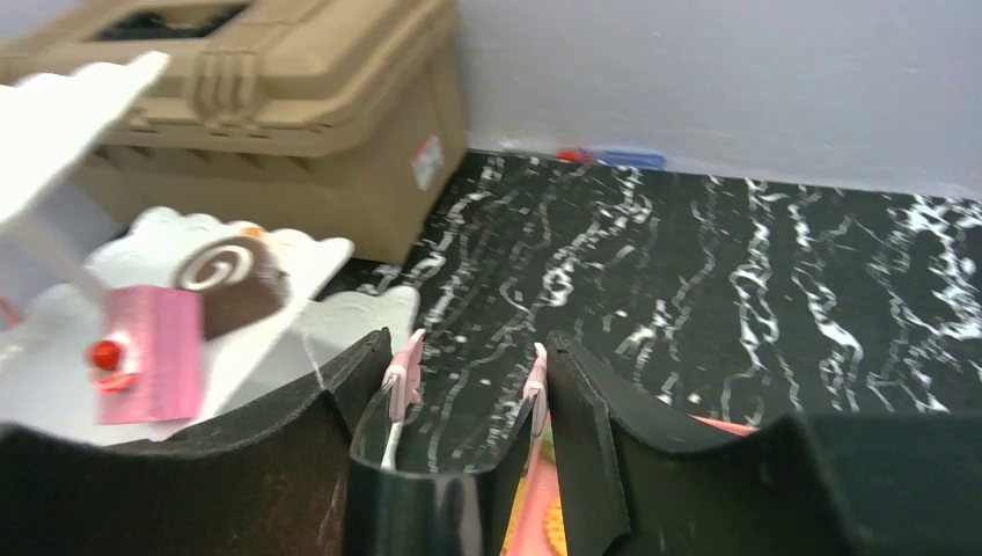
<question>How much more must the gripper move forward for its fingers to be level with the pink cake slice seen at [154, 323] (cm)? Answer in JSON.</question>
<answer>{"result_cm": 6.1}</answer>
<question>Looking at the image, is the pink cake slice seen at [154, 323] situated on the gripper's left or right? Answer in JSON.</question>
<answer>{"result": "left"}</answer>
